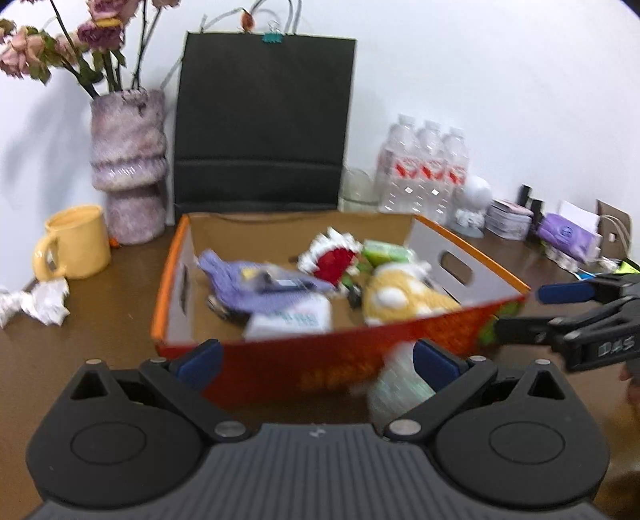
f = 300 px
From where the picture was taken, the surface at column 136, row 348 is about 23.1 cm away.
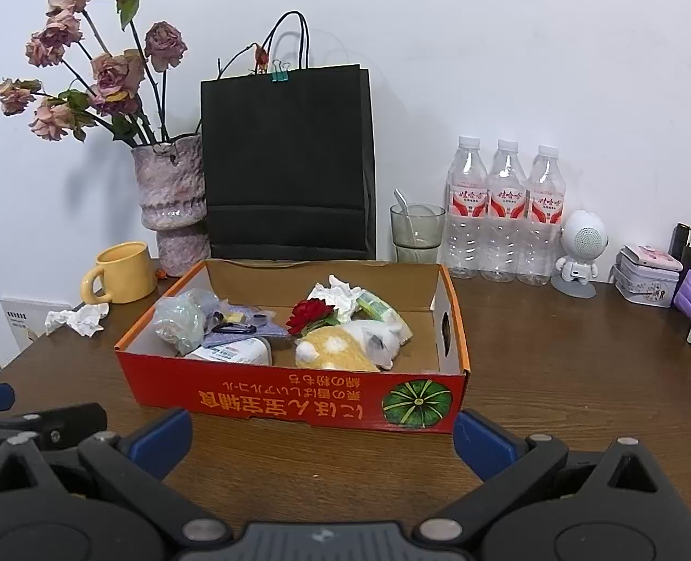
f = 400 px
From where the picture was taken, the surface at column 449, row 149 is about 60.7 cm away.
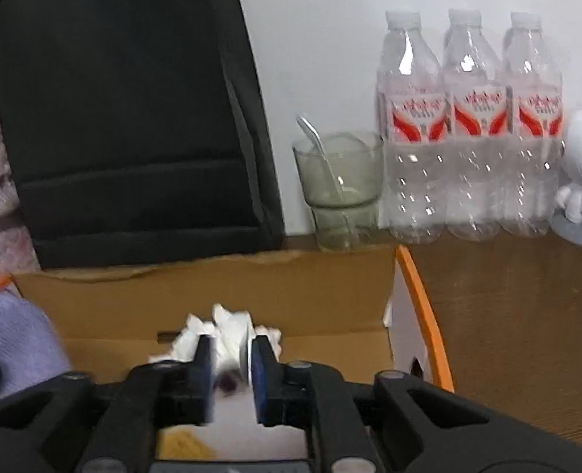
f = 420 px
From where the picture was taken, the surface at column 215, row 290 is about 30.4 cm away.
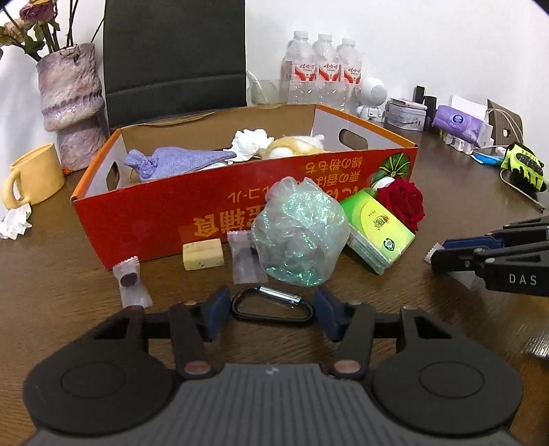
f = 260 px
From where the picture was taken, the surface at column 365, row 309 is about 9.6 cm away.
